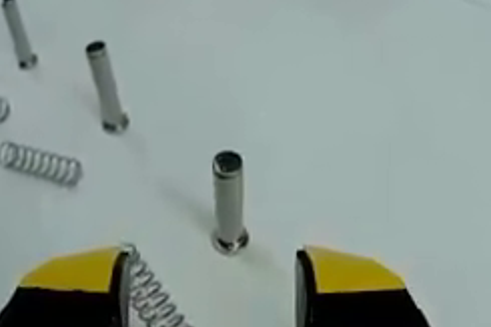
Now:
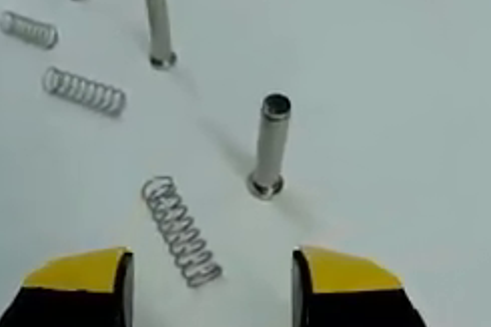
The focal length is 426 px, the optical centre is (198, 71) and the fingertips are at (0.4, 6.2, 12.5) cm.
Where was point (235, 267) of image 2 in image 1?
[209, 325]
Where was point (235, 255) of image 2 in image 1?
[208, 313]
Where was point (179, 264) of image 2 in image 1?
out of view
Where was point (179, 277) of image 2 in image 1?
out of view
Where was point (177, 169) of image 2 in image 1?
[139, 234]
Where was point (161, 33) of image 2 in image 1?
[109, 97]
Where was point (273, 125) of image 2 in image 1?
[227, 182]
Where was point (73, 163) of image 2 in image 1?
[34, 237]
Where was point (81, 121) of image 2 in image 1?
[38, 193]
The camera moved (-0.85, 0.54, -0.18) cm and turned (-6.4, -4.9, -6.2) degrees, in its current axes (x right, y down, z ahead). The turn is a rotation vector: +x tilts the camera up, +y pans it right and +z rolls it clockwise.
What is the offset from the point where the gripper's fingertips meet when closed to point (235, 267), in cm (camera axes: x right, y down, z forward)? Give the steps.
In image 1: (209, 325)
Lens distortion: too large to triangulate
Estimated depth ≈ 16.5 cm
Right of the camera ≈ 1.6 cm
Down from the camera ≈ 8.3 cm
From the fingertips = (right, down, depth) − fingertips = (1.6, 8.3, 16.5) − (0.4, 6.2, 12.5) = (1.2, 2.1, 4.0) cm
If I closed now, would that point be between the fingertips? no
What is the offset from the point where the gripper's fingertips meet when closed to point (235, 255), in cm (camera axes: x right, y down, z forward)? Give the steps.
In image 1: (208, 313)
Lens distortion: too large to triangulate
Estimated depth ≈ 16.9 cm
Right of the camera ≈ 1.6 cm
Down from the camera ≈ 7.9 cm
From the fingertips = (right, down, depth) − fingertips = (1.6, 7.9, 16.9) − (0.4, 6.2, 12.5) = (1.2, 1.7, 4.4) cm
If I closed now, would that point be between the fingertips? no
